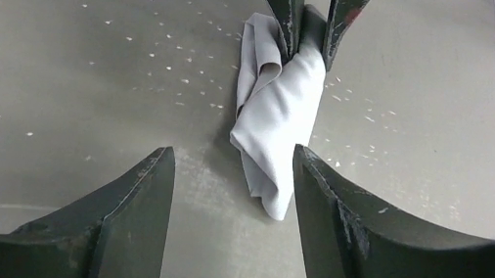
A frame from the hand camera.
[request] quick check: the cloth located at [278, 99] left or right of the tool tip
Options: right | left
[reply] right
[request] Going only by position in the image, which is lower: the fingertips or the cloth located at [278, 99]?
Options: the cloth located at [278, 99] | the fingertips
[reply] the fingertips
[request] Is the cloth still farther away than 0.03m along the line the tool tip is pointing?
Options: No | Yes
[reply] Yes
